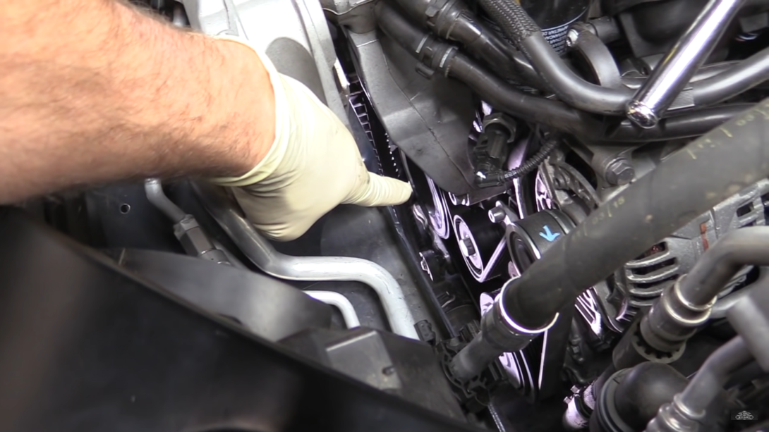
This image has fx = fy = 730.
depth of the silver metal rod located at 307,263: Approx. 21.2 inches.
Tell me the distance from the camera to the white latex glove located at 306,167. Approx. 20.6 inches.
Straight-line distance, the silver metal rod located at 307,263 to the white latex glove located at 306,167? Approx. 2.8 inches.
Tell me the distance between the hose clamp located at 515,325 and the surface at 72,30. Approx. 11.1 inches.
